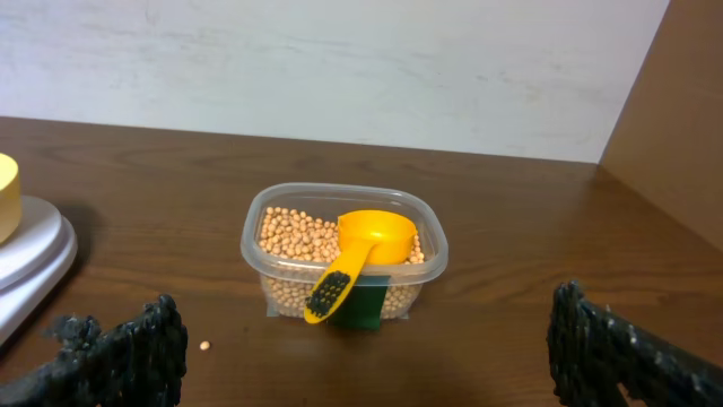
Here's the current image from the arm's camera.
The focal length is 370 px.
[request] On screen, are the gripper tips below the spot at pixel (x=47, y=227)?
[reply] Yes.
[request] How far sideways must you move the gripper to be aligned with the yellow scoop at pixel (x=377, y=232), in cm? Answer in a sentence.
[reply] Lining my fingers up with the yellow scoop at pixel (x=377, y=232) takes a sideways move of 1.5 cm to the right.
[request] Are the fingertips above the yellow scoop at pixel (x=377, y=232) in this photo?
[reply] No.
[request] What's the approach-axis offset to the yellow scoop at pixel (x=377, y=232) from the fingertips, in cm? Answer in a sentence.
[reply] The approach-axis offset between the TCP and the yellow scoop at pixel (x=377, y=232) is 19.7 cm.
